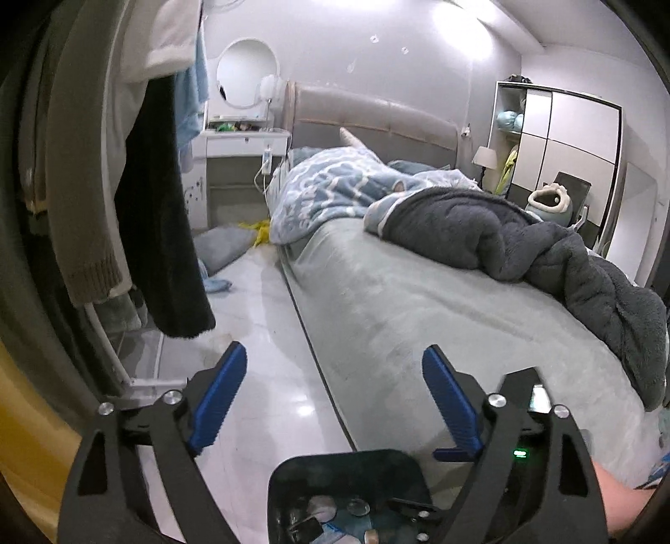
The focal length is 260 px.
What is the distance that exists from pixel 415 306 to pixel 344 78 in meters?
1.838

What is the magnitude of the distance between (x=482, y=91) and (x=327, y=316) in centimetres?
280.1

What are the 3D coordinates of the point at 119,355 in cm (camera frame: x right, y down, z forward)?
(-73.9, 27.2, 63.3)

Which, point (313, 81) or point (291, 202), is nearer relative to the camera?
point (291, 202)

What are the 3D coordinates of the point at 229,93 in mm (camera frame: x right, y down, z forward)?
(-683, -1205, 1274)

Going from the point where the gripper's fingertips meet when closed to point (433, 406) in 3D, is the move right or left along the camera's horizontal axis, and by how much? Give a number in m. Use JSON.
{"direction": "right", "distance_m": 0.129}

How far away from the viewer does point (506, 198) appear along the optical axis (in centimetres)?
214.5

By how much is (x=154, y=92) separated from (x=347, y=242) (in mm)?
527

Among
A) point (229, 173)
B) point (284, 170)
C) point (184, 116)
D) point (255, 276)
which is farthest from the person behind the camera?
point (229, 173)

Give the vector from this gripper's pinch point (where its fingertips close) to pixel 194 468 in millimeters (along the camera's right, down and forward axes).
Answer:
(-36, 15, -84)

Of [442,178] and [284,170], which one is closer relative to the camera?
[284,170]

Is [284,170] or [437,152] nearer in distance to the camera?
[284,170]

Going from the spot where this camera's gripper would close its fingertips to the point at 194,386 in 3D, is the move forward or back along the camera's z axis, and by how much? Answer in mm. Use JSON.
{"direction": "back", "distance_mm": 52}

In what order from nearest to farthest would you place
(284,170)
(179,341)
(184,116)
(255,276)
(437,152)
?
(184,116)
(179,341)
(255,276)
(284,170)
(437,152)

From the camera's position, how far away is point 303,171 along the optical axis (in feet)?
3.277

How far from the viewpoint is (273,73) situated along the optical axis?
4.235ft

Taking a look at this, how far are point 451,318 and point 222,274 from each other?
1.087 meters

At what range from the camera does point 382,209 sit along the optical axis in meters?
0.568

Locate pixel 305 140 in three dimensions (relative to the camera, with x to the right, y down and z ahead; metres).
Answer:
(-0.172, -0.860, 1.459)

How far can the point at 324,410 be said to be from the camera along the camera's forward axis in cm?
65.4

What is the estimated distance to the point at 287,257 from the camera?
1069 mm

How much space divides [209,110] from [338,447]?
187.9 centimetres

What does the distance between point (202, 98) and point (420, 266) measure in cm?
80.7

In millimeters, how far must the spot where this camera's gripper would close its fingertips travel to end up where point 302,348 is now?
759

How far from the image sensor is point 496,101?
186.3cm

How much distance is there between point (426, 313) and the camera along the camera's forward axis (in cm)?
38.3

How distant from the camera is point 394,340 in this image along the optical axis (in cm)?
38.2
